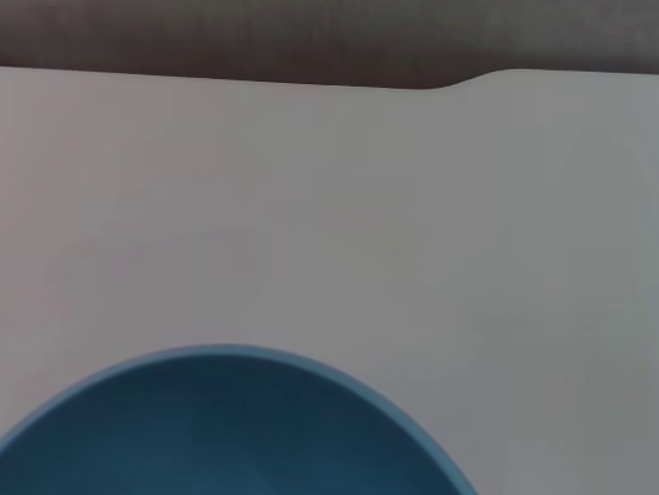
How much larger is the depth of point column 262, row 55 than that of point column 608, row 287?
0.170 metres.
Along the viewing direction, how far away is point column 193, row 228?
0.427 metres.
How much distance separates the camera from point column 592, row 235?
0.405 metres.
How much distance separates the camera from point column 273, row 210?
0.432 metres.
How far back from the lens is point column 87, row 365?
0.370 metres.
How far back from the lens is point column 276, row 245?
0.414 metres.
how far away is point column 592, row 235 from point column 276, row 245
0.170 metres.
how far is it point column 273, row 210 to point column 87, row 365
0.134 metres.
